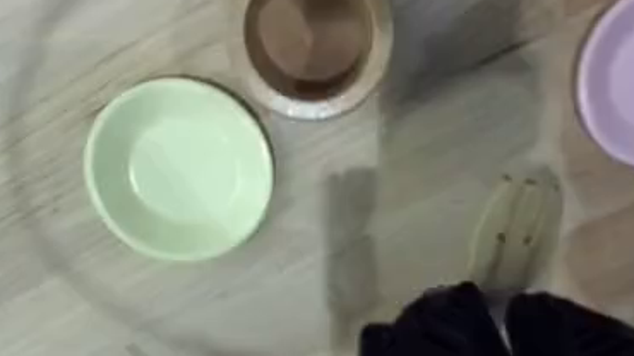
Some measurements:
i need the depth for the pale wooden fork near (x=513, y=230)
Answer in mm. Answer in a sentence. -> The z-distance from the camera to the pale wooden fork near (x=513, y=230) is 191 mm.
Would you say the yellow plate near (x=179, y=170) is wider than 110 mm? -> No.
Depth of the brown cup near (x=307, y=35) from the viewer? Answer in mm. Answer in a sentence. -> The brown cup near (x=307, y=35) appears at a camera distance of 254 mm.
